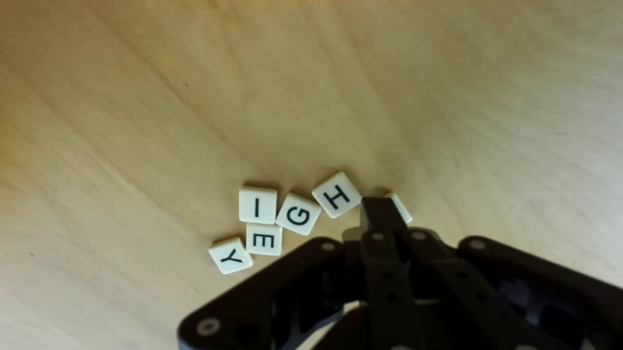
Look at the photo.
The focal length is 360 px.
Depth order question: does the point at <244, 17> come after the point at <600, 259> going away from the camera? Yes or no?
=> No
Which is farther from the spot the photo was taken from, the point at <237, 174> or the point at <325, 252>?
=> The point at <237, 174>
What's the 3D distance the point at <244, 17> to the point at <237, 174>, in centimetres?
=> 7.2 centimeters
Estimate, in the real 3D scene, the distance from the point at <507, 153> to the point at <600, 259>. Report lengths in centimetres.
=> 8.5 centimeters
Depth of the point at <578, 128> from the viewer, in centimetres?
=> 16.0 centimeters
